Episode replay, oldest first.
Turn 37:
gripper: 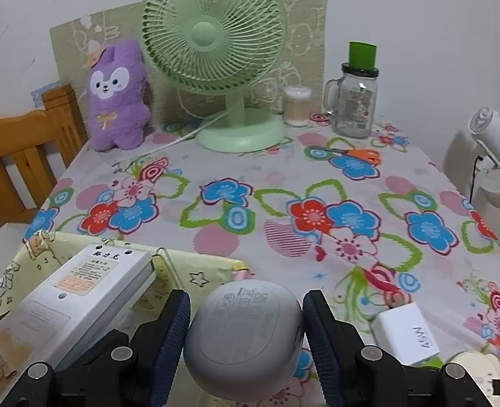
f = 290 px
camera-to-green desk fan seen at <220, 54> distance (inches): 14.2
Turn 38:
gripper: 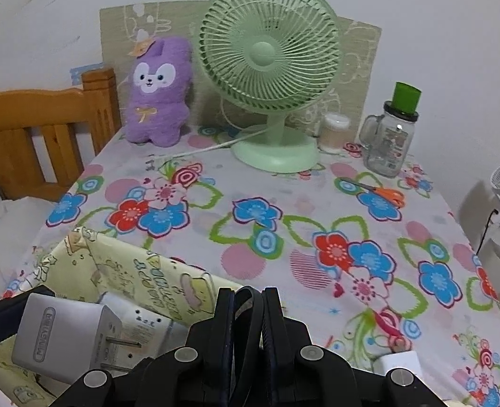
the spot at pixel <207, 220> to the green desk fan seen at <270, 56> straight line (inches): 9.4
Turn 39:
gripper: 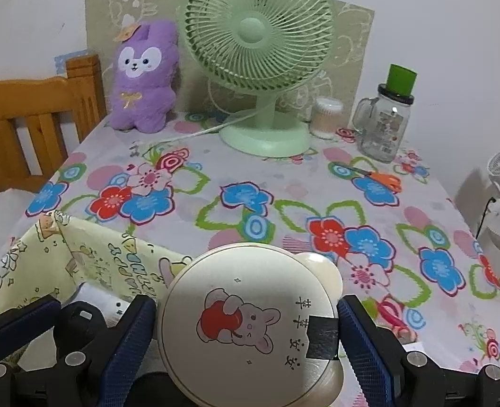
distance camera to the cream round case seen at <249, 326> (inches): 4.1
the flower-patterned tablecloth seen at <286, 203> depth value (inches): 15.5
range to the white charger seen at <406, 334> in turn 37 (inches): 8.0
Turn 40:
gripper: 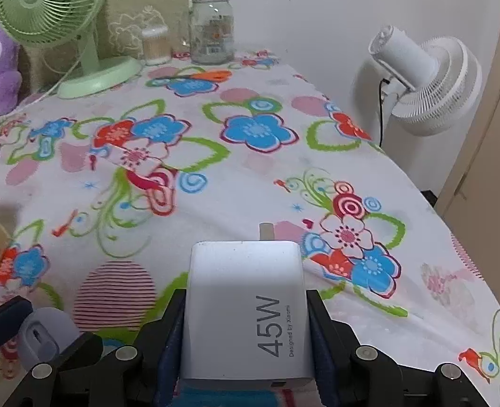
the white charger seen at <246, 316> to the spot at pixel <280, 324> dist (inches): 0.5
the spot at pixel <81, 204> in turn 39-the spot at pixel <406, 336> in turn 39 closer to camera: spot at pixel <406, 336> in turn 39
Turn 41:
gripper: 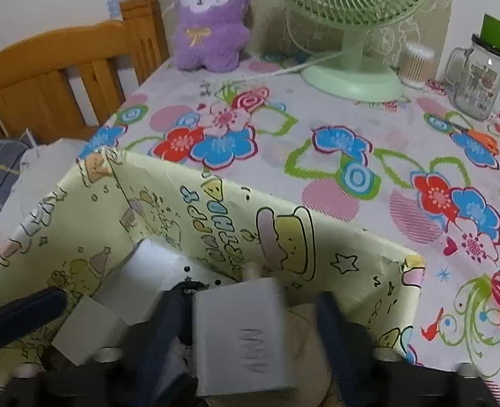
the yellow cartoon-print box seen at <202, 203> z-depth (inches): 5.9
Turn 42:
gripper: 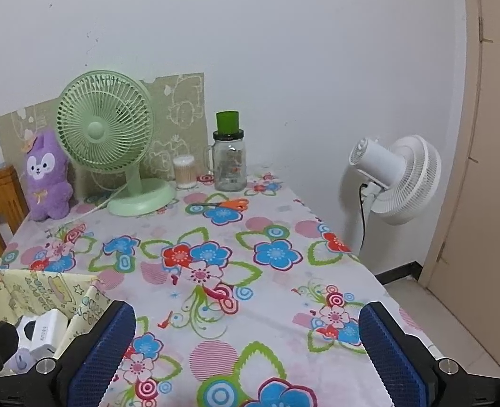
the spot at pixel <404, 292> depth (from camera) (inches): 52.1
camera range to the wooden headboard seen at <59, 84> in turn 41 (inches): 23.1
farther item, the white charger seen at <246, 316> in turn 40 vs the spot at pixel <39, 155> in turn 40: spot at pixel <39, 155> in turn 40
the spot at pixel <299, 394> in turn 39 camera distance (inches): 3.6
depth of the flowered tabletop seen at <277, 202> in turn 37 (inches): 15.2
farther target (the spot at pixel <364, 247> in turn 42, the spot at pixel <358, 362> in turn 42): spot at pixel <364, 247> in turn 42
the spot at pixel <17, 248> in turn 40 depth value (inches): 7.3
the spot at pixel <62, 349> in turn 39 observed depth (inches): 4.3
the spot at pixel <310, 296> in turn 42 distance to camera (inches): 15.2
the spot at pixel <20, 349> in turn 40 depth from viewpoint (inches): 3.9
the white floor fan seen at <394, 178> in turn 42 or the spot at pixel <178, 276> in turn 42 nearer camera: spot at pixel <178, 276> in turn 42
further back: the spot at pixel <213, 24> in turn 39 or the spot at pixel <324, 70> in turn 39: spot at pixel <324, 70> in turn 39
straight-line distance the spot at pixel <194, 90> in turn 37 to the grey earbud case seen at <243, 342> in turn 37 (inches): 16.1
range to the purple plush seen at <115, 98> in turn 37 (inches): 19.0
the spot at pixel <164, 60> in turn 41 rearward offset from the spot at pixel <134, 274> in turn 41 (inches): 12.7
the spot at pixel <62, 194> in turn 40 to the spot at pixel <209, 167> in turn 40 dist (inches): 5.6
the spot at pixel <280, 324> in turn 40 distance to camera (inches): 3.6
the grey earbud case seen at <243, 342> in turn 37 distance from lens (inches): 3.7
